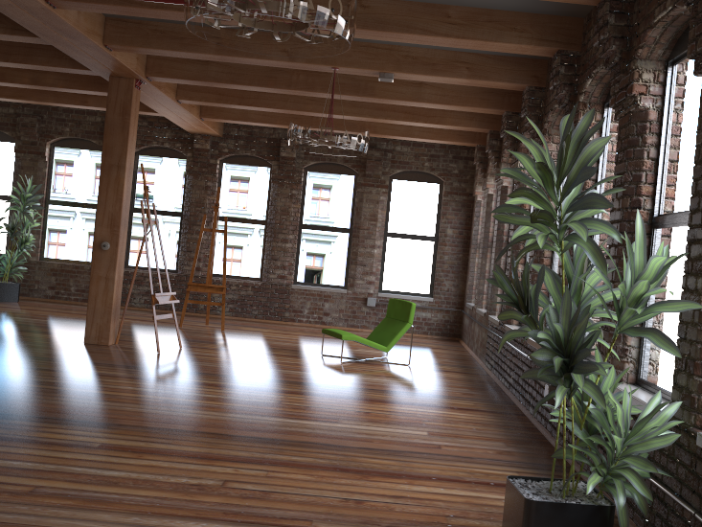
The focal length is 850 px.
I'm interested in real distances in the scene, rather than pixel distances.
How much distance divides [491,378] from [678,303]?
660 centimetres

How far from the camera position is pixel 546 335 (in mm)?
3672

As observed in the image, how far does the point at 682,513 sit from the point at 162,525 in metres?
2.39

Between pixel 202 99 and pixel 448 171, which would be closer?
pixel 202 99

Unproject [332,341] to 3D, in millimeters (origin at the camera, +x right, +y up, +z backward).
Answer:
(-265, -1149, -12531)

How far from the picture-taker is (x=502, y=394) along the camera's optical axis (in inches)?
350

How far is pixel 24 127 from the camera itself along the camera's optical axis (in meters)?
14.6

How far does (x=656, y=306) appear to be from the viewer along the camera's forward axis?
3653 mm

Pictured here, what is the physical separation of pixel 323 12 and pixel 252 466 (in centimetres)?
276

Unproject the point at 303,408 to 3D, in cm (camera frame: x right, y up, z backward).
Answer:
(-40, -121, -711)

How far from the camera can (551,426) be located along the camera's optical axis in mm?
6733

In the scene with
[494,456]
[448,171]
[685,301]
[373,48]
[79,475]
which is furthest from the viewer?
[448,171]

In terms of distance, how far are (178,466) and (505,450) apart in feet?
7.99

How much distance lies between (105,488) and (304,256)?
34.2 feet

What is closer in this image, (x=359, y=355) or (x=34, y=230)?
(x=359, y=355)

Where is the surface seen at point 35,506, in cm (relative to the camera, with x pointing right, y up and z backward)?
(-149, -115, -408)

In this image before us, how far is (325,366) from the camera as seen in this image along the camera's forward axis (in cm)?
979

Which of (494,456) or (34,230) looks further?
(34,230)

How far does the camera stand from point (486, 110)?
9787 millimetres

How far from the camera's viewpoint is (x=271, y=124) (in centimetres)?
1271

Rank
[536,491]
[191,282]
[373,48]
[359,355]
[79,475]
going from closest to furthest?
[536,491] < [79,475] < [373,48] < [359,355] < [191,282]

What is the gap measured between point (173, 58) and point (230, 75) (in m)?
0.67

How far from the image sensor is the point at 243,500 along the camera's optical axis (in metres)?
4.44
